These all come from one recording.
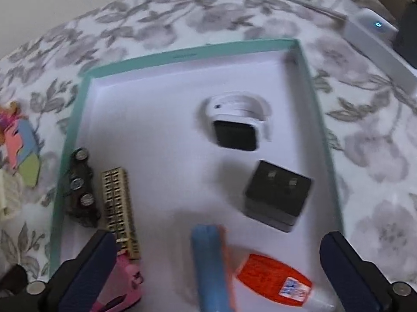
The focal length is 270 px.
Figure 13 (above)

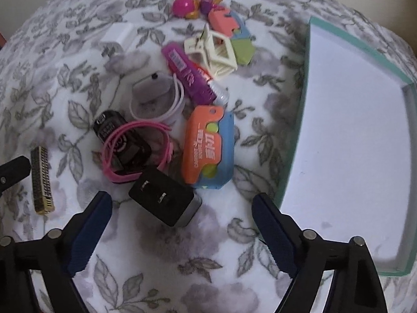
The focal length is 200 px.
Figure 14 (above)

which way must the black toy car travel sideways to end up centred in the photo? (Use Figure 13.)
Right

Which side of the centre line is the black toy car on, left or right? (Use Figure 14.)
Left

